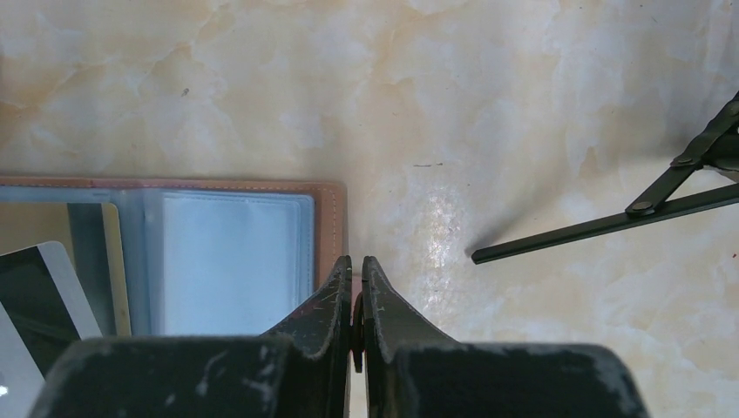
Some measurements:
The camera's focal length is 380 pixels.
the spot at (416, 110) behind the spot at (606, 399) (depth): 5.1 in.
distance camera to the spot at (123, 308): 6.0 in.
range to the spot at (215, 138): 6.1 in.
the spot at (179, 29) depth (from camera): 5.8 in.
